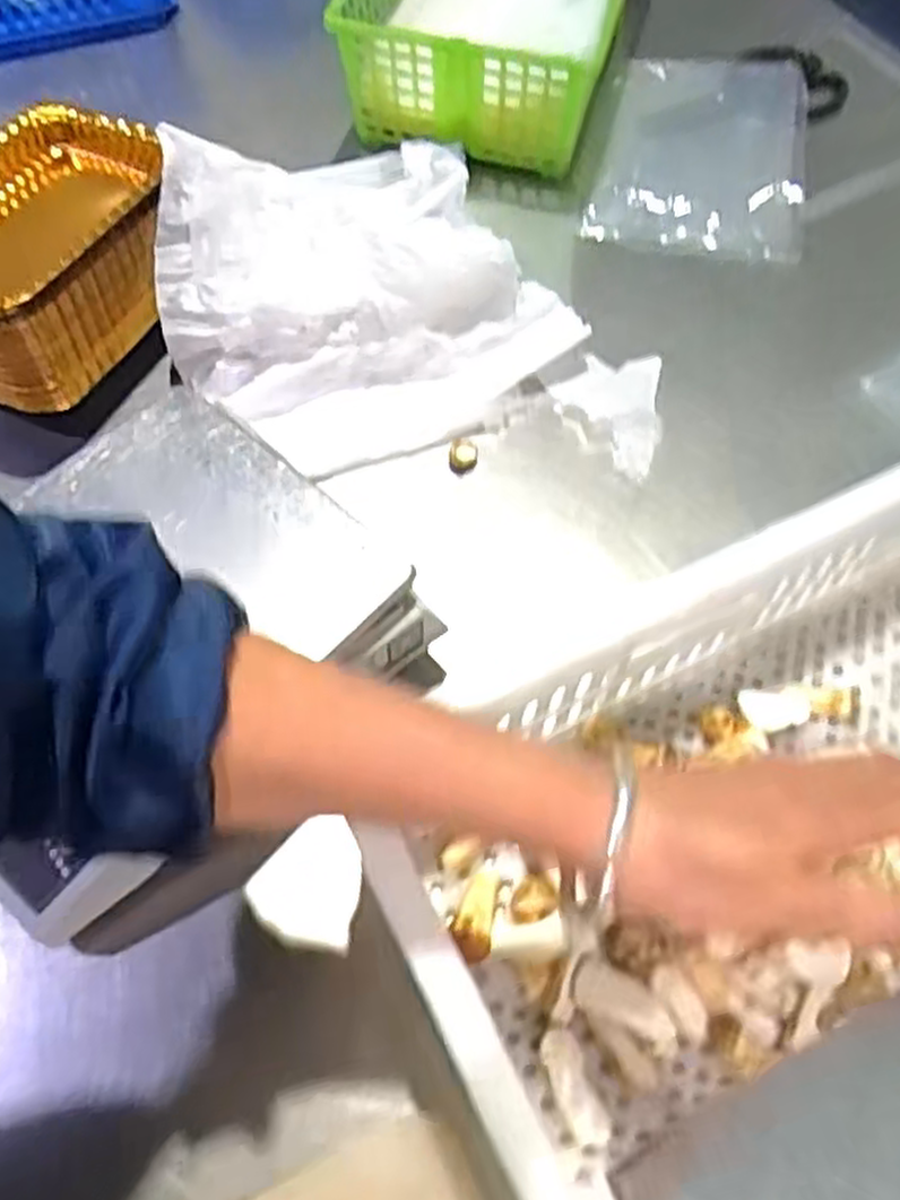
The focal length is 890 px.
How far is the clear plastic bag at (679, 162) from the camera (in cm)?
75.3
